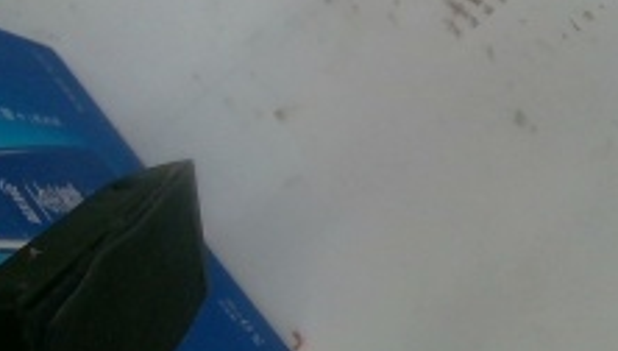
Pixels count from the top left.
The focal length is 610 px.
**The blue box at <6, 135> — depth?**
Approx. 11.4 in

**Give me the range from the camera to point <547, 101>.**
Approx. 13.4 in

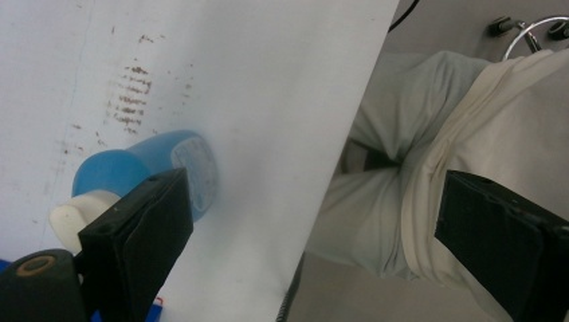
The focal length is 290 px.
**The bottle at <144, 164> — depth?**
Approx. 7.2 in

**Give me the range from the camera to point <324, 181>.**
Approx. 13.4 in

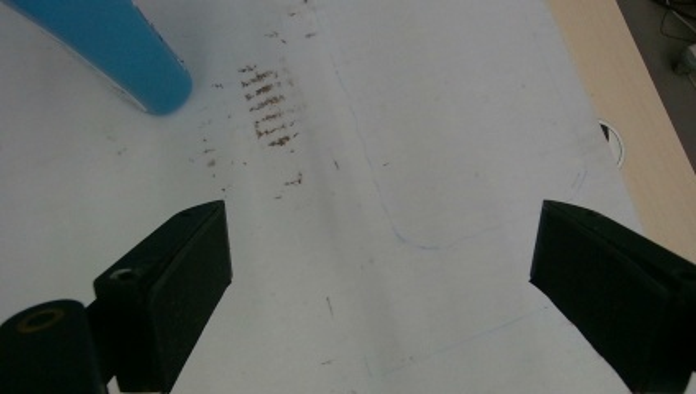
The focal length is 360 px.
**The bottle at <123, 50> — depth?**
Approx. 7.6 in

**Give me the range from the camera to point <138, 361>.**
Approx. 2.5 in

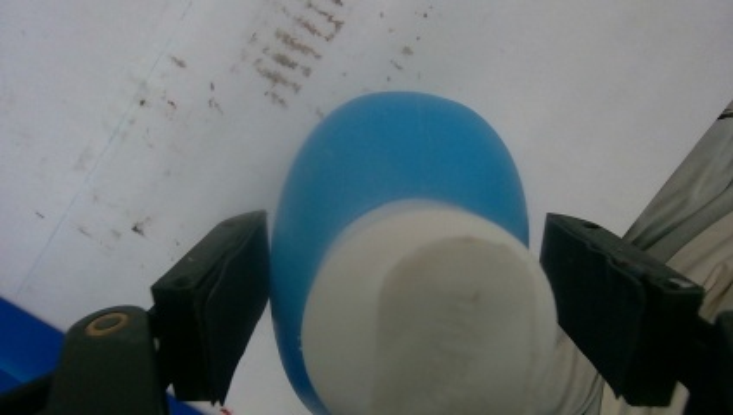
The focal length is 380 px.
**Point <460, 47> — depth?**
Approx. 8.7 in

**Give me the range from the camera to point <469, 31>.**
Approx. 8.6 in

